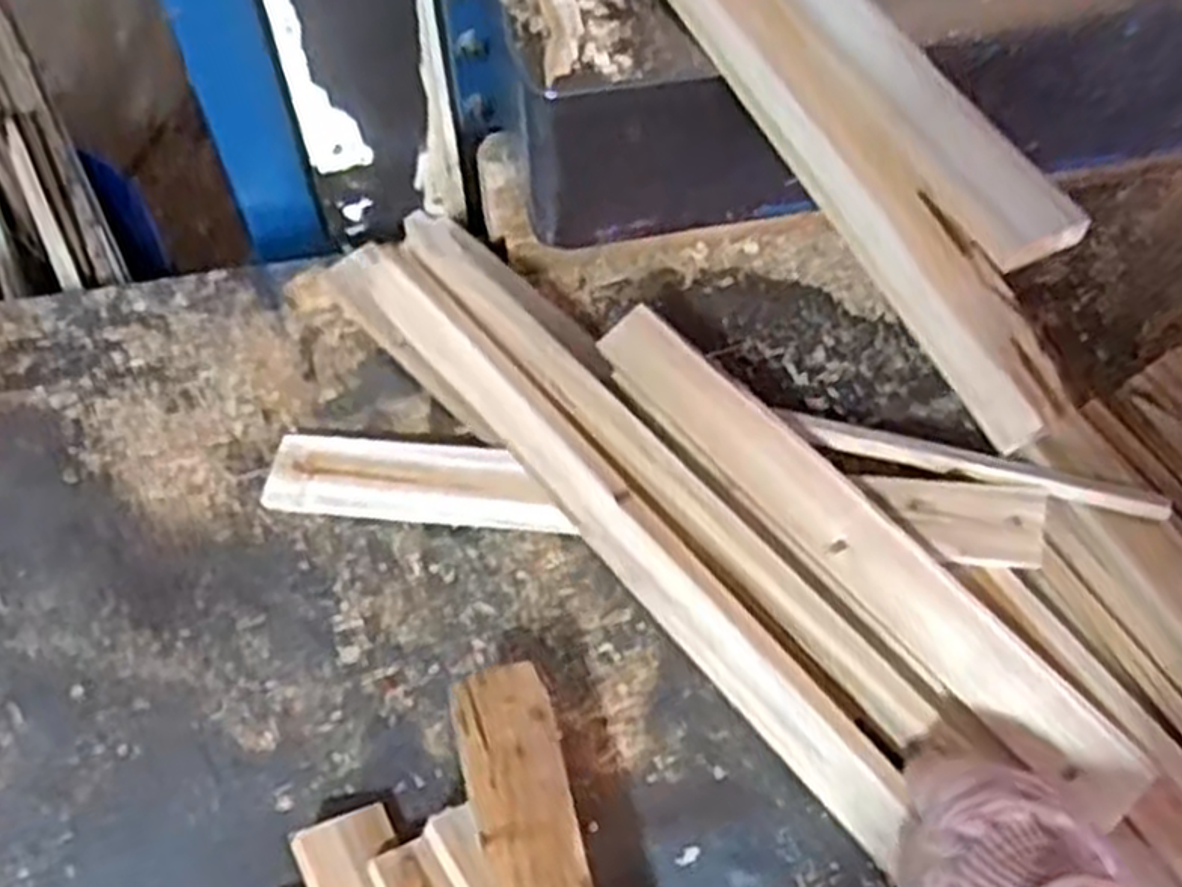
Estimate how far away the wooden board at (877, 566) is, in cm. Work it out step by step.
Edge pixels: (616, 325), (1132, 807)
Actual span ≈ 41.6 cm
Span in the image = sqrt((1132 - 616)^2 + (807 - 325)^2) = 706 px
Focal length ≈ 1170 px
Depth = focal length * actual span / span in the image = 1170 * 41.6 / 706 = 68.9 cm
